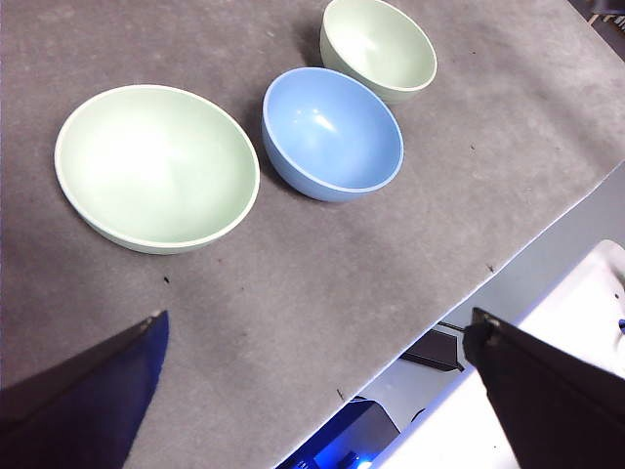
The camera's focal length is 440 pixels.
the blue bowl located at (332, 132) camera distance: 0.455 m
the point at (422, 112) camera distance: 0.543 m
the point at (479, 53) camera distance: 0.653 m
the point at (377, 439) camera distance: 0.063 m
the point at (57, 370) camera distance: 0.080 m
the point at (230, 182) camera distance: 0.357 m
